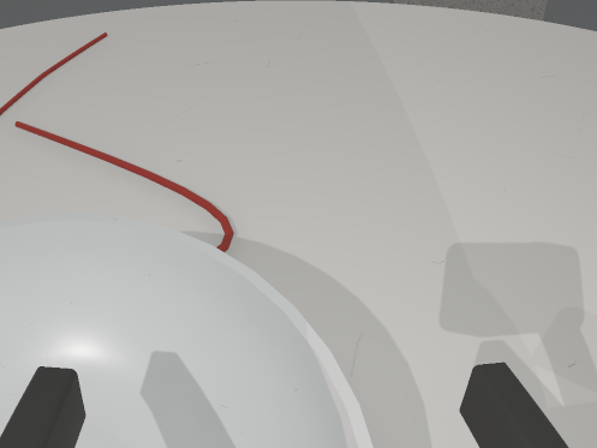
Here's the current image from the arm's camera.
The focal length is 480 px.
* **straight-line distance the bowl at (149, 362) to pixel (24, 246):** 2.1 inches
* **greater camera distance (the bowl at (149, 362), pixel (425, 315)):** Pixel (425, 315)
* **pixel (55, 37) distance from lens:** 13.3 inches
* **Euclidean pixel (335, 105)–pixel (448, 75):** 3.7 inches
